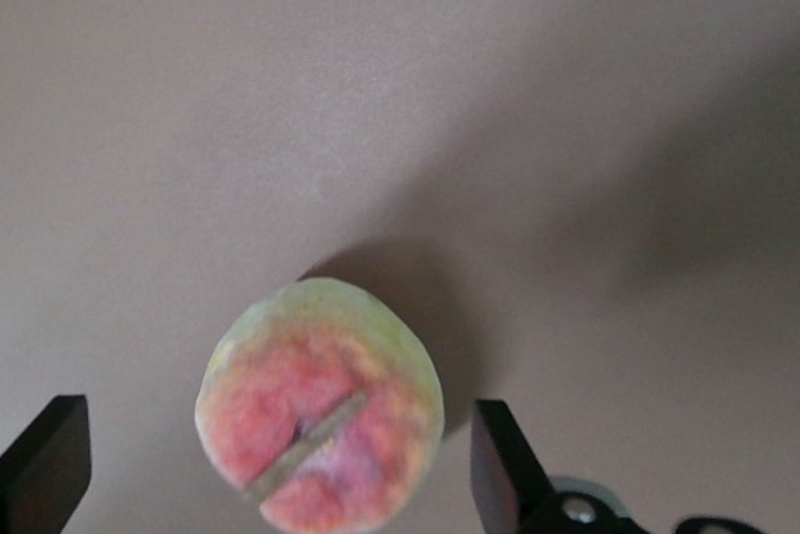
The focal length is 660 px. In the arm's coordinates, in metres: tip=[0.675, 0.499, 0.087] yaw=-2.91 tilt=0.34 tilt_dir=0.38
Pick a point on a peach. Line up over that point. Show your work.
Peach: pixel (319, 402)
Spot straight below the gripper: (324, 365)
Gap right in the picture ~ -0.002 m
Gap up in the picture ~ -0.011 m
Picture right, in the arm's axes = (cos(yaw), sin(yaw)) = (cos(-2.91), sin(-2.91)) = (-0.973, -0.230)
Picture up, in the arm's axes = (-sin(yaw), cos(yaw)) = (0.230, -0.973)
Move = gap right * picture right + gap up * picture up = -0.002 * (-0.973, -0.230) + (-0.011) * (0.230, -0.973) = (-0.001, 0.011) m
Goal = tip + move = (0.675, 0.499) + (-0.001, 0.011) = (0.674, 0.510) m
Distance to move = sqrt((-0.001)**2 + 0.011**2) = 0.011 m
Lined up before the move (within 0.02 m)? 0.011 < 0.02, so yes
